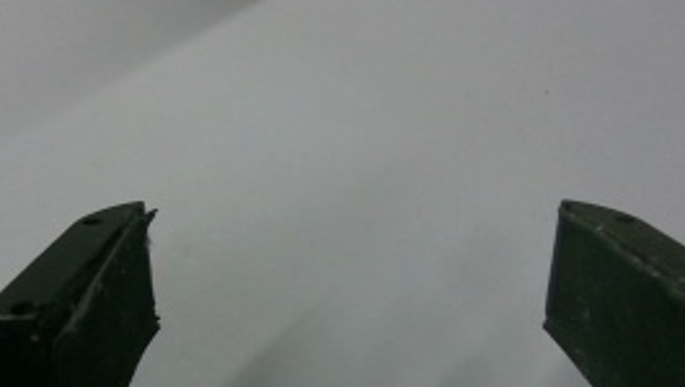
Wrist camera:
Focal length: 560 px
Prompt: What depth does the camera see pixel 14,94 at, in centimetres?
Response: 18.8

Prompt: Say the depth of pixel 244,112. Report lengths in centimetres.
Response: 17.8

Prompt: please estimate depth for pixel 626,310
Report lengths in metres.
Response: 0.077

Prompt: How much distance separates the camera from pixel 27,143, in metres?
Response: 0.173

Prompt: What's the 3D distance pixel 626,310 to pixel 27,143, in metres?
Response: 0.172

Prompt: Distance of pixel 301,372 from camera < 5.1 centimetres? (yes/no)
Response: no

